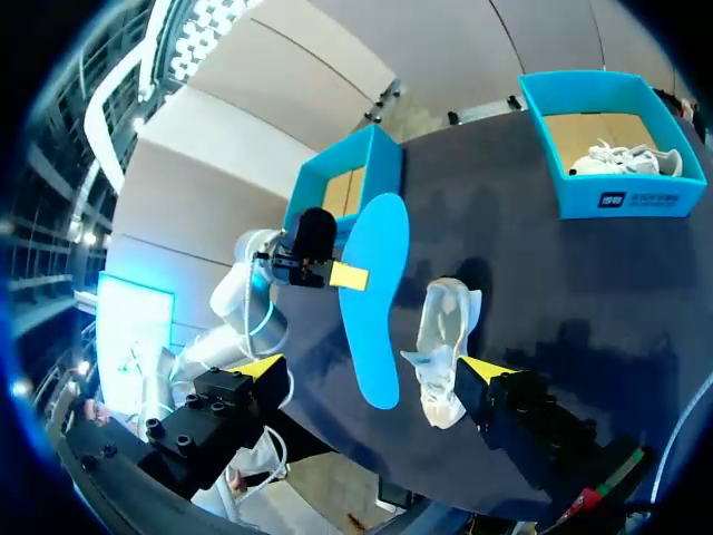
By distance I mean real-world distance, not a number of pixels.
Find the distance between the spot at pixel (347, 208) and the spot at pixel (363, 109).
207.1 cm

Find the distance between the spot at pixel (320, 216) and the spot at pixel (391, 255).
14.0 cm

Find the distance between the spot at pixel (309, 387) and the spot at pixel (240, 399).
73.2 cm

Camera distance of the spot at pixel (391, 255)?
24.0 cm

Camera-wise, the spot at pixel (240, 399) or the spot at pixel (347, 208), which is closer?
The spot at pixel (240, 399)

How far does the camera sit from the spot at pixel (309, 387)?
69.8 cm

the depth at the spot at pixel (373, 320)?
24.3 cm

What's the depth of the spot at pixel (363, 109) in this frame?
210.3 cm

